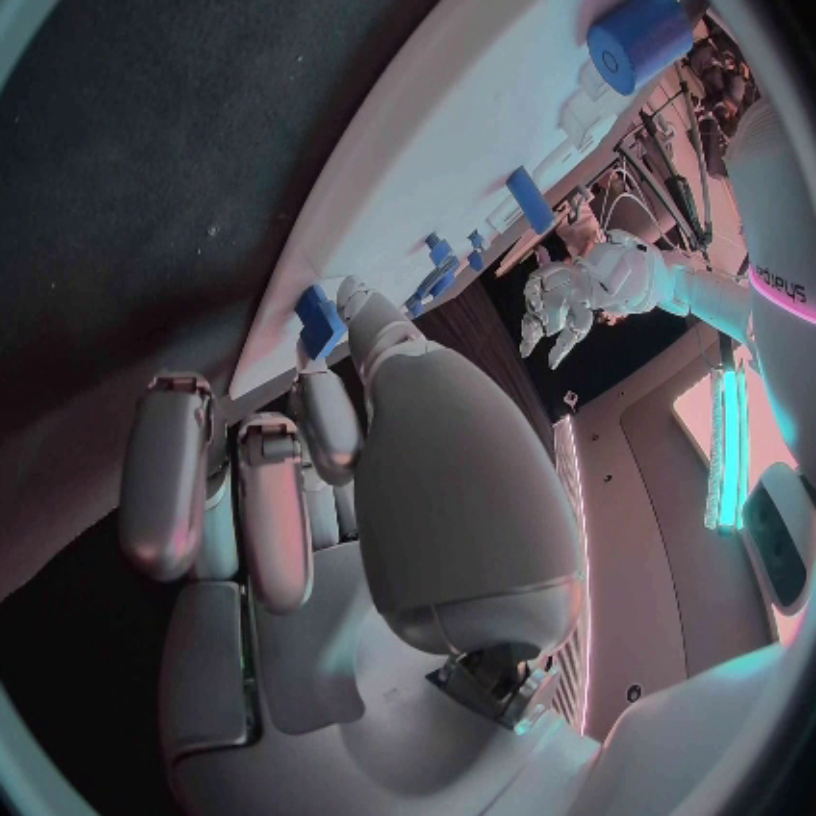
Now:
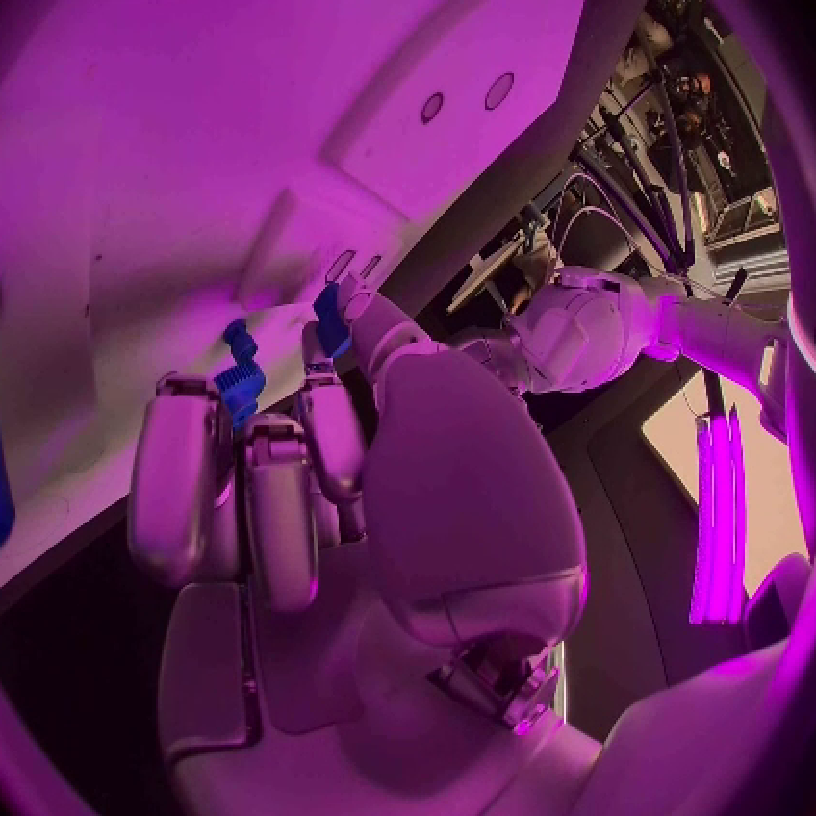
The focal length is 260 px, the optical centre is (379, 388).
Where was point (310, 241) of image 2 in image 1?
[513, 203]
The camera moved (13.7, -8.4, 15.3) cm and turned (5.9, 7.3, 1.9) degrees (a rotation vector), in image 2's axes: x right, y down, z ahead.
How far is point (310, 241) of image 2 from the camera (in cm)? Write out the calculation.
In image 1: (513, 203)
Lens distortion: too large to triangulate
Estimated depth ≈ 10.6 cm
